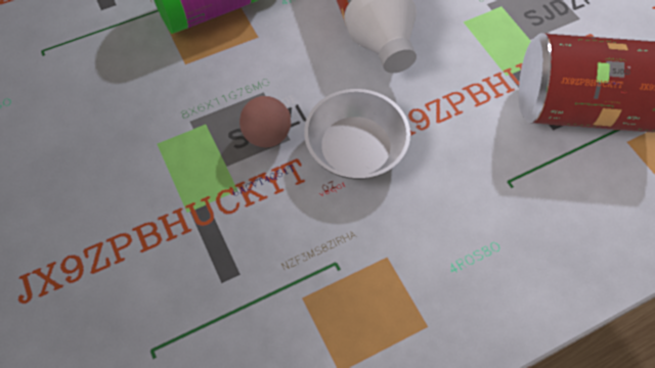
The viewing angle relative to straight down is 28°.
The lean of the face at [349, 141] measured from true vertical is 90°.
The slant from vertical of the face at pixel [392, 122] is 29°.
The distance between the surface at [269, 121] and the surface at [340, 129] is 2.7 in.
